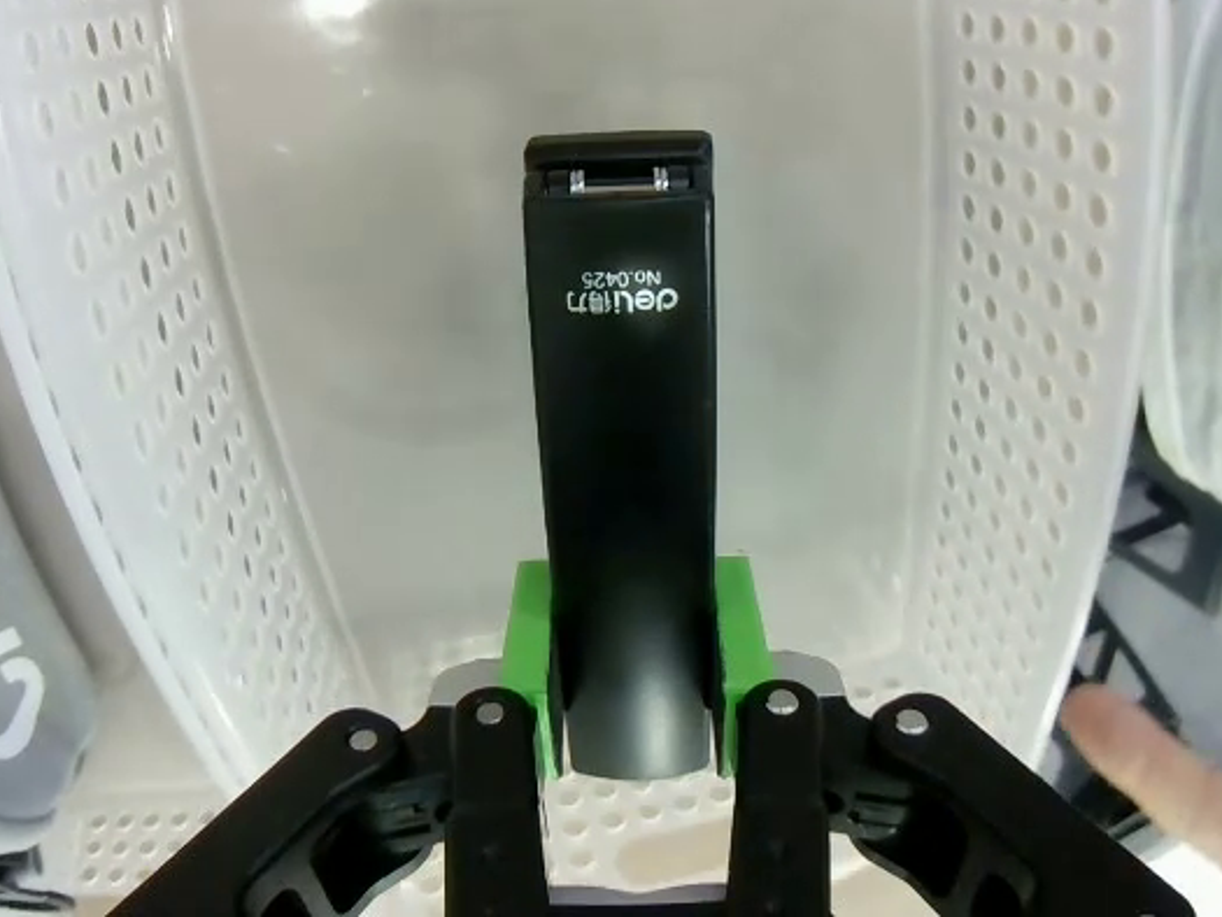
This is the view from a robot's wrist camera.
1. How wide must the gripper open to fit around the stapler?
roughly 1.1 in
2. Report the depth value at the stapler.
roughly 5.3 in
